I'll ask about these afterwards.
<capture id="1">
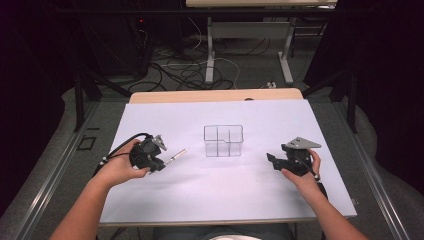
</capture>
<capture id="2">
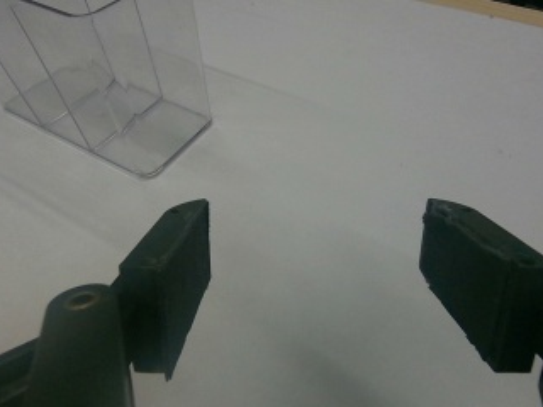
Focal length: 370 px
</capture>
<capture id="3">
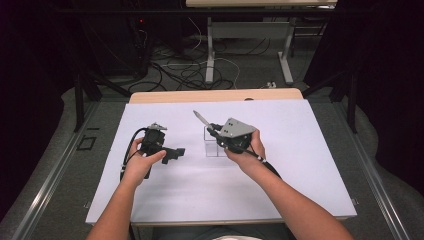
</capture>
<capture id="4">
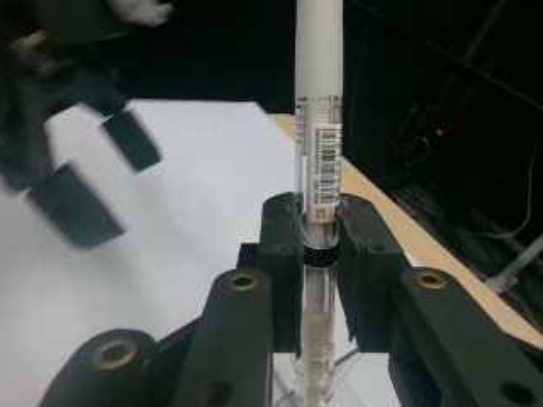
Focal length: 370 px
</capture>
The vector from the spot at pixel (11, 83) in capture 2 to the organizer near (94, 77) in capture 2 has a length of 3.2 inches.
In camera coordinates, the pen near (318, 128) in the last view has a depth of 3.3 inches.
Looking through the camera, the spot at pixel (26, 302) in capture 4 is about 9.2 inches away.
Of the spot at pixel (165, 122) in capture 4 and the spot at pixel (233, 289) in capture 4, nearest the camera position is the spot at pixel (233, 289) in capture 4.
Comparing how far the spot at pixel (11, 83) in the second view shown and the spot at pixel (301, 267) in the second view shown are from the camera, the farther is the spot at pixel (11, 83) in the second view shown.
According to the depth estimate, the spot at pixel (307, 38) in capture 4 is 3.1 inches from the camera.
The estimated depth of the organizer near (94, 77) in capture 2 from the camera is 6.5 inches.
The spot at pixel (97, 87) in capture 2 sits 6.7 inches from the camera.
